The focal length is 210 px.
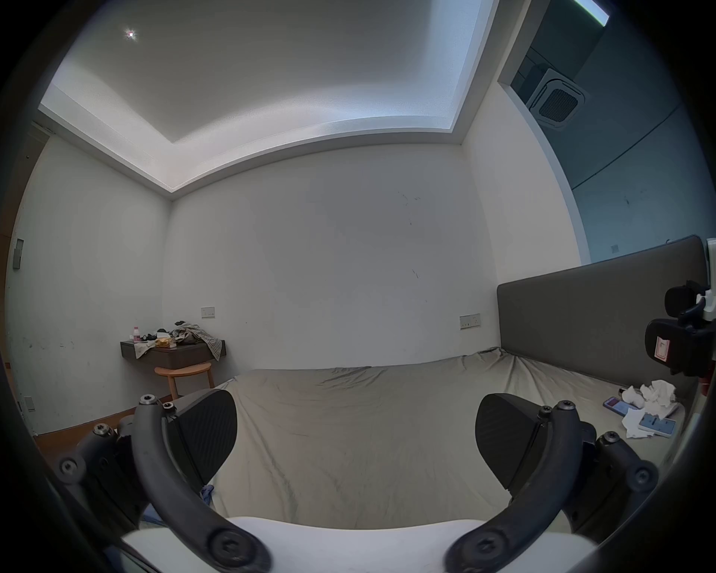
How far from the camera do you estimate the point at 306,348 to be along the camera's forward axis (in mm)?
1526

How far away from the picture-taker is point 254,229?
1.654m

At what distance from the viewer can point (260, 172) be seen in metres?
1.723

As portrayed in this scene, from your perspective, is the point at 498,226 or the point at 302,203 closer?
the point at 498,226

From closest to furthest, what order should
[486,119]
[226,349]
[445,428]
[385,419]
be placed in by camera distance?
[445,428] → [385,419] → [486,119] → [226,349]

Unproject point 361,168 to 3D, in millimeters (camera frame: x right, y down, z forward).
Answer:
(25, -1029, 1644)

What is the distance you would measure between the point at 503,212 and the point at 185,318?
2.905 meters

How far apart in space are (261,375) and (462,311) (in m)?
1.558

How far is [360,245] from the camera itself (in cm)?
157.1

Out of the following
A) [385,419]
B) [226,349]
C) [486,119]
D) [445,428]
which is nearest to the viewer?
[445,428]

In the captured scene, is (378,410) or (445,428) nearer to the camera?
(445,428)

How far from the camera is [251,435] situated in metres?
0.591

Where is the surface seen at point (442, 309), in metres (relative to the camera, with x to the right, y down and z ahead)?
(0.616, 0.157, 1.481)

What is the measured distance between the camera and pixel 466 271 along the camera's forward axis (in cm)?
149.1

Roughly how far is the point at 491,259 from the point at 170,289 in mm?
3059

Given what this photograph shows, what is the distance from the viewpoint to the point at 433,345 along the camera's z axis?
146.1 centimetres

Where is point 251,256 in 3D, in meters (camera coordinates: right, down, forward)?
(-0.900, -0.259, 1.631)

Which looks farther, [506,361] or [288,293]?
[288,293]

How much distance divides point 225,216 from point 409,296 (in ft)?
5.925

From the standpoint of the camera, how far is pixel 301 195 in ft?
5.427

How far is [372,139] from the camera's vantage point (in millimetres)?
1599

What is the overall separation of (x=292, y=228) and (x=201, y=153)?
62.84 inches

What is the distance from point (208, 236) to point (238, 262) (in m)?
0.508
